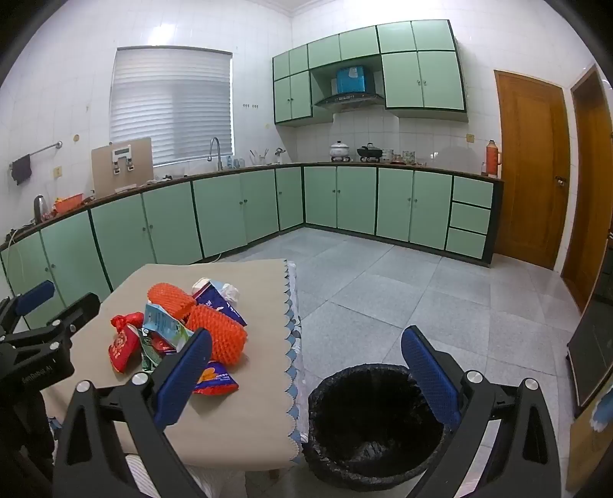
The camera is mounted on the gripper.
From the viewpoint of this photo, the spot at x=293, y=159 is one hundred twenty-eight inches away.
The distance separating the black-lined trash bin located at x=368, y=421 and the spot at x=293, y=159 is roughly one hundred thirty-two inches.
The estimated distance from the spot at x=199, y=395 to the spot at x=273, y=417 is five inches.
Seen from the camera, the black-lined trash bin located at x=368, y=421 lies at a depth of twenty-two inches.
